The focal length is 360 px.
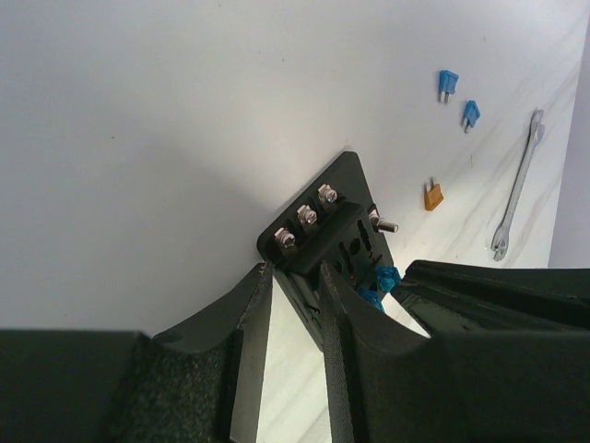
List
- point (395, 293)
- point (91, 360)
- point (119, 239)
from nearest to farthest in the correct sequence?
point (91, 360) → point (119, 239) → point (395, 293)

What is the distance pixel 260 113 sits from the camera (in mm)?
141

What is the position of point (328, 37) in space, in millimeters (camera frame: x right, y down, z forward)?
(15, -82, 159)

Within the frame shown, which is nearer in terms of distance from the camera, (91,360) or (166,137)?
(91,360)

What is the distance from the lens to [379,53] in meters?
0.185

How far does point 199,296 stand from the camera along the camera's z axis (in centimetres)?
13.6

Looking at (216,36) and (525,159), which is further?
(525,159)

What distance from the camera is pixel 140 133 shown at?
11.1cm

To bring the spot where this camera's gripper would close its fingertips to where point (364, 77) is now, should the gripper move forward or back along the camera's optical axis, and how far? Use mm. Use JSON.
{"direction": "forward", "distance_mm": 31}

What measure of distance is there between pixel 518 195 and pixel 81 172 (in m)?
0.413

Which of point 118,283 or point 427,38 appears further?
point 427,38

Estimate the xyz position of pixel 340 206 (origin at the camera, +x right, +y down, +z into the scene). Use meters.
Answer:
(0.021, -0.008, 0.167)

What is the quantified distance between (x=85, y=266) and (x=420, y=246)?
21.1cm

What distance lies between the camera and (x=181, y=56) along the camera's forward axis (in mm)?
116

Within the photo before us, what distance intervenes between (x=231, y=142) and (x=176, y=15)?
0.143 ft

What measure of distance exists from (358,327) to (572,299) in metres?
0.092

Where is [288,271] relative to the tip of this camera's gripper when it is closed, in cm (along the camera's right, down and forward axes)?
(0.3, 0.2, 0.0)

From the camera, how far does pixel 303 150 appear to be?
16.0cm

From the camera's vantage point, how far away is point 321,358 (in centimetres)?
19.5

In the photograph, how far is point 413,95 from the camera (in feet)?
0.702

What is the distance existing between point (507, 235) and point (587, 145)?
0.291m

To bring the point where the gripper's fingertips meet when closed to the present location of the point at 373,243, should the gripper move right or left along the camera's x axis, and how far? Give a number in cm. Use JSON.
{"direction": "right", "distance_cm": 4.4}

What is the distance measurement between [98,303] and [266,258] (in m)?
0.065

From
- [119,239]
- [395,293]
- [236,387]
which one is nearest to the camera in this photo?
[236,387]

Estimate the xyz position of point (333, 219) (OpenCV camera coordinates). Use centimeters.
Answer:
(1.7, -0.2, 16.2)

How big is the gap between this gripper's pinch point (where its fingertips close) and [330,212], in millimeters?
36

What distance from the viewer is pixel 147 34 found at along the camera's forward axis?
108 millimetres
